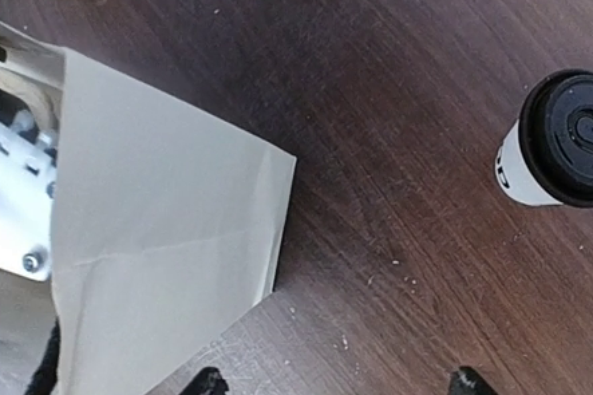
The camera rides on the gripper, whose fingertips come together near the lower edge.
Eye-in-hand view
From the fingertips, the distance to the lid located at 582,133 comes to 22.4 centimetres.
